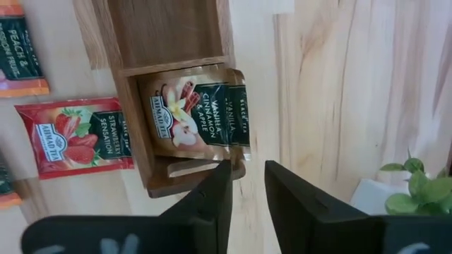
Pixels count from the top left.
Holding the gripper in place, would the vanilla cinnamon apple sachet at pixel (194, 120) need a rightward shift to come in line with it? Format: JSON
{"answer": true}
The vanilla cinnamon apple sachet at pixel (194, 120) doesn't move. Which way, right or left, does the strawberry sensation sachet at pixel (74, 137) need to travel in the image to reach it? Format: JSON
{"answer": "right"}
